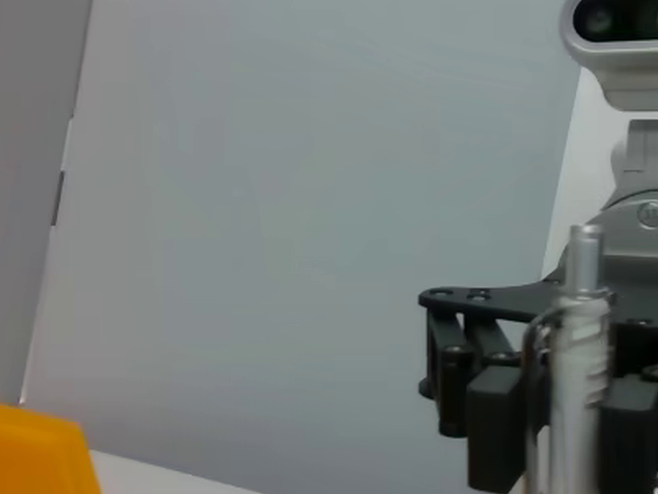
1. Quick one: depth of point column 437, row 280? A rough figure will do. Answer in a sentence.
Relative to the camera, point column 437, row 280 sits at a depth of 785 mm.
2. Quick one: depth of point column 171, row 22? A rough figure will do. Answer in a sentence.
Relative to the camera, point column 171, row 22 sits at a depth of 769 mm.
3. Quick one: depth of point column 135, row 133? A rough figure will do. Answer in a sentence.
Relative to the camera, point column 135, row 133 sits at a depth of 778 mm.
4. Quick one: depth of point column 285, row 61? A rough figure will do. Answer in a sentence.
Relative to the camera, point column 285, row 61 sits at a depth of 770 mm.
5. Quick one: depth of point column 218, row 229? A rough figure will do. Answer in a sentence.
Relative to the camera, point column 218, row 229 sits at a depth of 784 mm.
